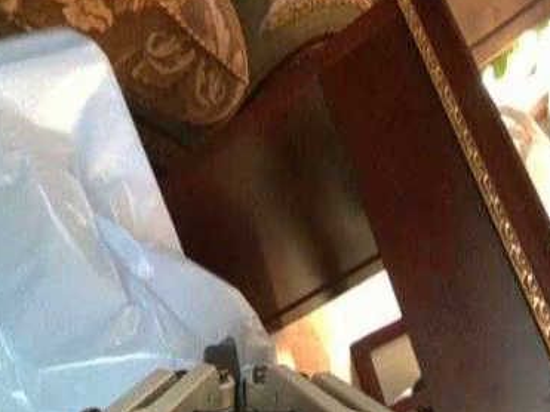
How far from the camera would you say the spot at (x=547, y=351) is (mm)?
530
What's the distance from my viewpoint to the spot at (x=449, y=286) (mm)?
570
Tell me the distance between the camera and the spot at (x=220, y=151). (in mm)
701
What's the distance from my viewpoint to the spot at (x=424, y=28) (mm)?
624
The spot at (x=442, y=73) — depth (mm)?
610
